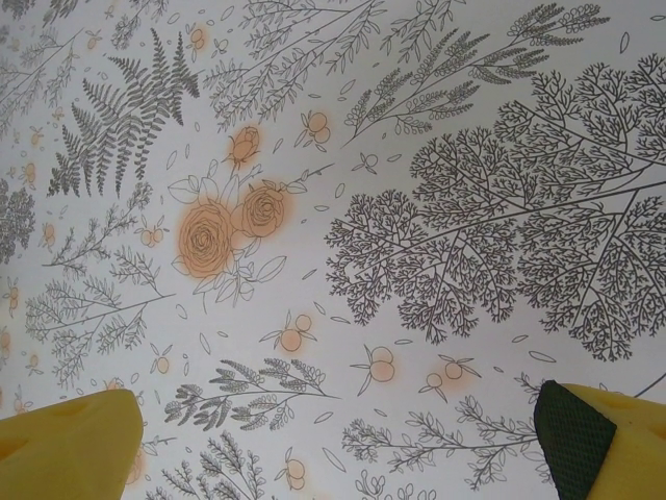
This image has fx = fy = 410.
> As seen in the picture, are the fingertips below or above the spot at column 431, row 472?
above
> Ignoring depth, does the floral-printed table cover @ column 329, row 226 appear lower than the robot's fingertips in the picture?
no
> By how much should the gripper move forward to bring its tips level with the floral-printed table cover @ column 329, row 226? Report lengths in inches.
4.4 inches
